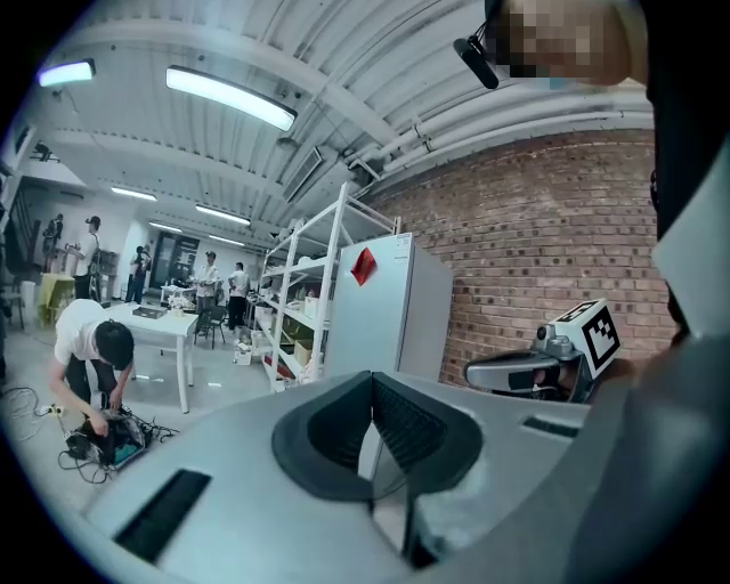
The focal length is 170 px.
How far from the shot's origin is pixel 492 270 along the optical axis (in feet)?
3.058

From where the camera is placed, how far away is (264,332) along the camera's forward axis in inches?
90.86

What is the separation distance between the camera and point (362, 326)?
0.807 m

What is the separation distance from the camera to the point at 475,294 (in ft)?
3.255

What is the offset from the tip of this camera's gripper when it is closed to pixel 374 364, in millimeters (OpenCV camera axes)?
(22, 279, 605)

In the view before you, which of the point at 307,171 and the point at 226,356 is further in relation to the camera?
the point at 226,356

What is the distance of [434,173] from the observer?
1.352 metres

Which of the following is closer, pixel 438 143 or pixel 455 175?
pixel 438 143

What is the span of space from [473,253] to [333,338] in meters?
1.048

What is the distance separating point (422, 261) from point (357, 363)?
1.876 ft

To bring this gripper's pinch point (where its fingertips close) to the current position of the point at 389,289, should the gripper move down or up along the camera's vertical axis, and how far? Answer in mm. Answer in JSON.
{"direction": "up", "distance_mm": 51}

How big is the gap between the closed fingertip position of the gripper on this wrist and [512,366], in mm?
154

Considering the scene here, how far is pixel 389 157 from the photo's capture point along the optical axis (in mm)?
1452

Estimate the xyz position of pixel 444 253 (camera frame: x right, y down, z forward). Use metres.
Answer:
(0.563, -0.257, 1.196)

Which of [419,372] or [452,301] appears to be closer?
[419,372]

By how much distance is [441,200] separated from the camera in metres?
1.264

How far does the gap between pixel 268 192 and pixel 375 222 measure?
213.8 cm

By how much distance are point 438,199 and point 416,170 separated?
1.591ft

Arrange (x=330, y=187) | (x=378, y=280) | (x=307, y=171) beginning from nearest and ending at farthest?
(x=378, y=280) < (x=307, y=171) < (x=330, y=187)

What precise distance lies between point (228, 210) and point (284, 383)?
400.9 centimetres

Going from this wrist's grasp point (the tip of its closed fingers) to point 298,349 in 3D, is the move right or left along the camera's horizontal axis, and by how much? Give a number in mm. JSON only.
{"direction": "left", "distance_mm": 595}

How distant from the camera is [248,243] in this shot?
4032 mm

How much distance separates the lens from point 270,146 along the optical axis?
160.3 cm

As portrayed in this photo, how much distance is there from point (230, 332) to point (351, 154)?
4.134 m

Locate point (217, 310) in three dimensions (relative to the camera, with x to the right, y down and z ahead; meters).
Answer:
(-2.837, 0.421, 2.626)

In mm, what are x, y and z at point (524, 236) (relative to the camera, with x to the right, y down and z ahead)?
(938, -312, 801)

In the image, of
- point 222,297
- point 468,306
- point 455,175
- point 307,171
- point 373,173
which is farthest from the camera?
point 222,297
